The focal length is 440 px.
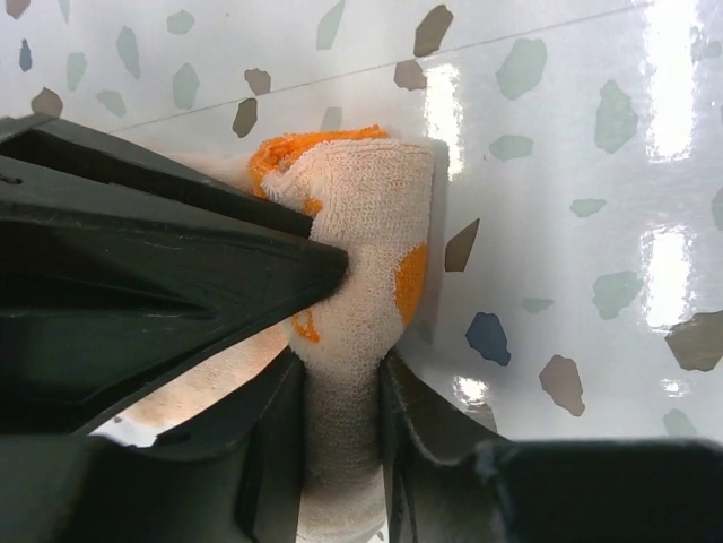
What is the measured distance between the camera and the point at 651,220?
0.377 ft

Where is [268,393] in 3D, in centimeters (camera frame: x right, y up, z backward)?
(-2.2, -2.5, -9.5)

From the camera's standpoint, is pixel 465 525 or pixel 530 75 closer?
pixel 465 525

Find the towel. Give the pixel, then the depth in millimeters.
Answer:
(362, 215), 118 millimeters

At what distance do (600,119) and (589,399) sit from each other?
0.082 metres

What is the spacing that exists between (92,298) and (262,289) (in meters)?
0.037

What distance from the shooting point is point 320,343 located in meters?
0.120

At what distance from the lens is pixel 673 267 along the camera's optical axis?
11.6cm

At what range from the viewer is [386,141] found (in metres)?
0.119

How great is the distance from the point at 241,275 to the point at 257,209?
29mm

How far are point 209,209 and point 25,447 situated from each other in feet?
0.322

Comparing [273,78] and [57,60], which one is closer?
[273,78]

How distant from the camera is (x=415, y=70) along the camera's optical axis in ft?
0.411

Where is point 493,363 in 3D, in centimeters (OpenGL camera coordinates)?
(4.0, -2.9, -14.2)

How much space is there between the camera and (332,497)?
12.3cm

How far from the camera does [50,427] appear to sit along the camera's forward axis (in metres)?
0.102

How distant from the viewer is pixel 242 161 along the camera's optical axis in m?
0.148

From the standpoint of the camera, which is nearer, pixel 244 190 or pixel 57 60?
pixel 244 190
